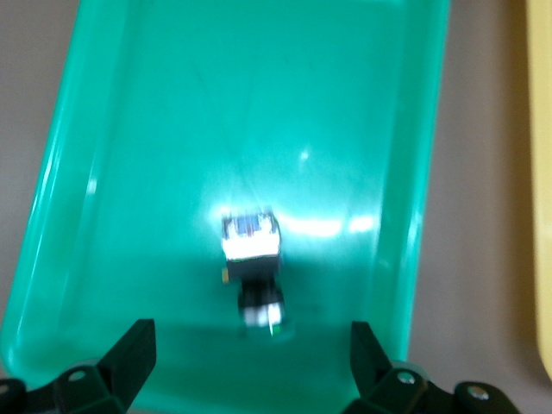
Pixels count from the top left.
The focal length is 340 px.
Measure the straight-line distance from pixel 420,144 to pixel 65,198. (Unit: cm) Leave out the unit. 24.3
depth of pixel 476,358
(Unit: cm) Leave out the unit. 22.2
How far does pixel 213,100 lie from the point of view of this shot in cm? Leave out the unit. 24.8
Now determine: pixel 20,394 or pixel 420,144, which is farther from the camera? pixel 420,144
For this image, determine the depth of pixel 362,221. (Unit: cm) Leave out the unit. 23.5
